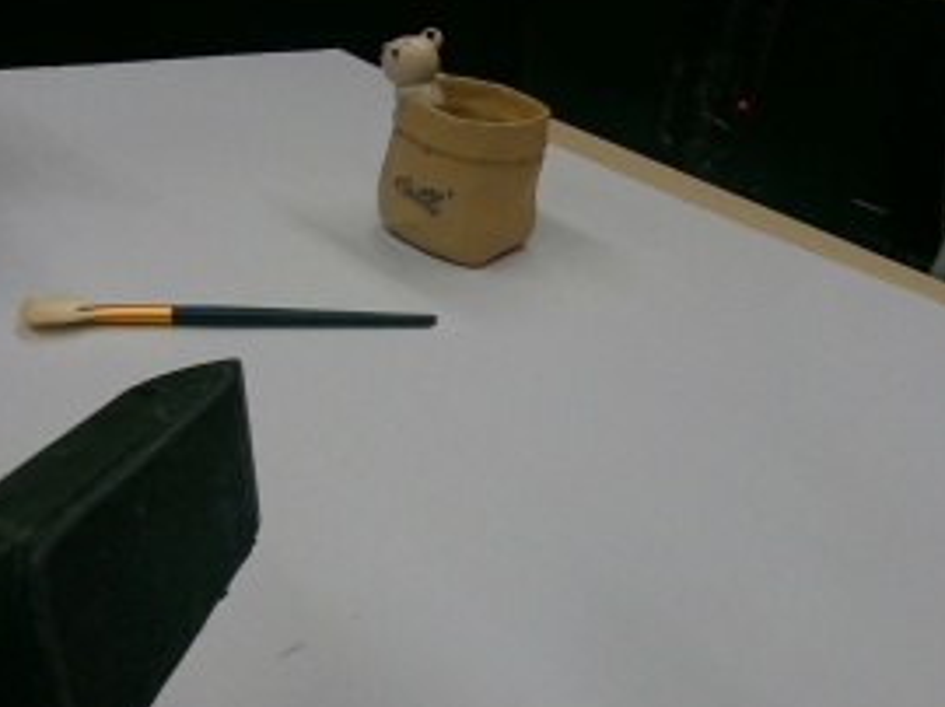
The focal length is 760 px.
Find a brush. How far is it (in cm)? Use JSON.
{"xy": [54, 313], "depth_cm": 29.7}
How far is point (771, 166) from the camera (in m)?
2.03
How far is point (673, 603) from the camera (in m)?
0.23
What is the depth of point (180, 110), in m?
0.53
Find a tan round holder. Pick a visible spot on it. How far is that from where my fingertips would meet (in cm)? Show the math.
Where the fingertips would meet: at (615, 382), depth ≈ 11.2 cm
Tan round holder: at (467, 148), depth ≈ 35.9 cm
Ahead = object depth − fingertip depth = 35.9 − 11.2 = 24.7 cm
Right of the fingertips ≈ -5.0 cm
Down from the fingertips ≈ -9.6 cm
Total distance = √(ahead² + right² + down²) = √(24.7² + (-5.0)² + (-9.6)²) = 27.0 cm
